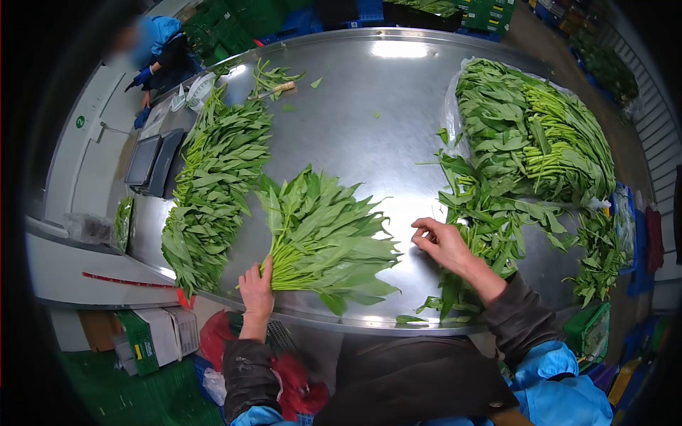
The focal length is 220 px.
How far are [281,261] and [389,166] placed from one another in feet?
1.187

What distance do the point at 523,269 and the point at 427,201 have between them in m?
0.351

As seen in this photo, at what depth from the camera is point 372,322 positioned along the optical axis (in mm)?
497

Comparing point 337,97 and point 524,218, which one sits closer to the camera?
point 524,218

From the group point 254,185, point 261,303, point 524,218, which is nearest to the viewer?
point 261,303

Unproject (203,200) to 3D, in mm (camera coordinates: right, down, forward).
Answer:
(-459, -45, 528)

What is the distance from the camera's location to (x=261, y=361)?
317 millimetres

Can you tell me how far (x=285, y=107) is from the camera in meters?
0.664

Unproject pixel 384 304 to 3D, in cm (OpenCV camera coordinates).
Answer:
(6.0, 21.6, 49.5)

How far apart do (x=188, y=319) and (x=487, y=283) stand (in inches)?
76.74

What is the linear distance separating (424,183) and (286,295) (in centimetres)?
46.2

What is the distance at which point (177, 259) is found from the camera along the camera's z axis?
0.488 metres

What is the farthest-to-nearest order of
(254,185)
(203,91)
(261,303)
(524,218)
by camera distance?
(203,91), (254,185), (524,218), (261,303)

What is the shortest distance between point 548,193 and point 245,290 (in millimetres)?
834

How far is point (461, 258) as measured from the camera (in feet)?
1.128

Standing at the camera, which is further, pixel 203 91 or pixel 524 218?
pixel 203 91

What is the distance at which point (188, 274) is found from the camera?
513 mm

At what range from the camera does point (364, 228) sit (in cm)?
51.4

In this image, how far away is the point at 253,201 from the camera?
0.587 metres

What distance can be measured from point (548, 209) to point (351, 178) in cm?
60.5

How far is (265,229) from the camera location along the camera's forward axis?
56.2cm

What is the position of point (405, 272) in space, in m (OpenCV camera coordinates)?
(0.112, 0.140, 0.514)

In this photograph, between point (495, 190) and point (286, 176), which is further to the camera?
point (286, 176)
